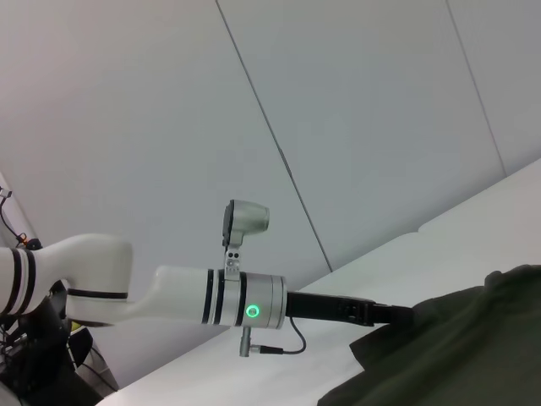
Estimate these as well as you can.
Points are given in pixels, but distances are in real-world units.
The segment joining the spot at pixel <303, 267> and the spot at pixel <52, 14> has a length of 56.2 centimetres.
Looking at the spot at pixel <9, 386> and the spot at pixel <106, 210>, what sits nearer the lens is the spot at pixel <106, 210>.
The Euclidean distance from the spot at pixel <106, 210> to the spot at pixel <405, 290> measures 47.1 centimetres.
The z-distance from the camera to the spot at pixel <303, 267> is 90.8 centimetres.
The z-distance from the camera to the spot at pixel <51, 189> is 79.0 centimetres.
Relative to the camera, the spot at pixel <52, 14> sits at a depth of 75.6 centimetres.
The depth of the spot at pixel <405, 290> is 70.5 centimetres.
The image puts the spot at pixel <192, 78> at a depth of 81.6 centimetres.
